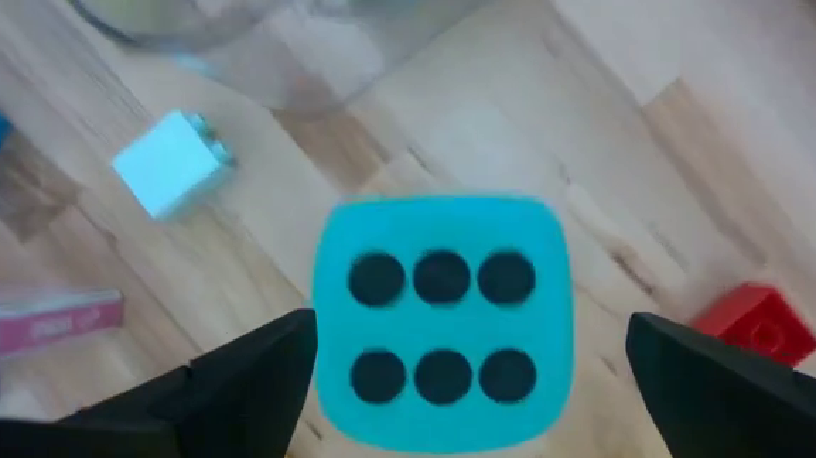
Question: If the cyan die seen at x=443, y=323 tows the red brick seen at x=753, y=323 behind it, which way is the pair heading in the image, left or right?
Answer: left

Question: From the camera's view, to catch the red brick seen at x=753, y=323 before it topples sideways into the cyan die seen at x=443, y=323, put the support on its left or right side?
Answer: left

